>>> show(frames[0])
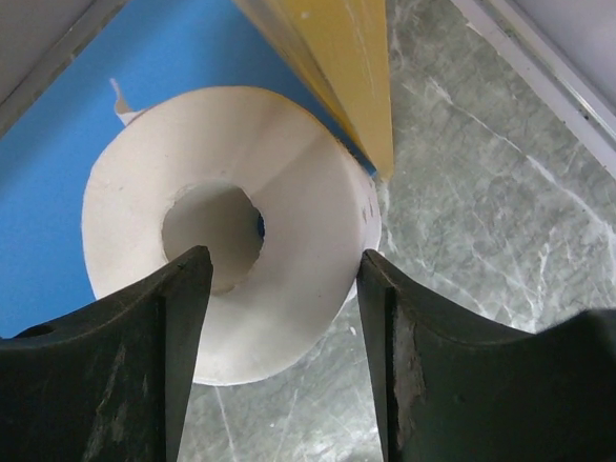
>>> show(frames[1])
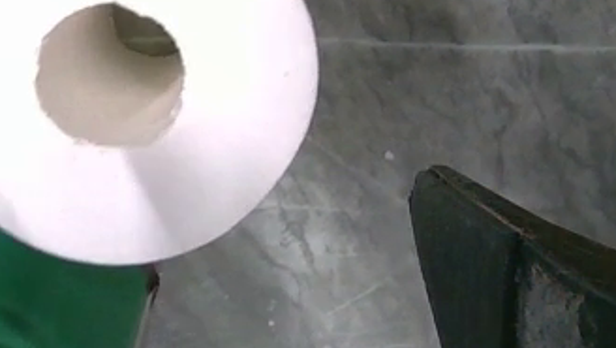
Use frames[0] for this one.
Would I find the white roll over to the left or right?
left

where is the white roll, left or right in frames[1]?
left

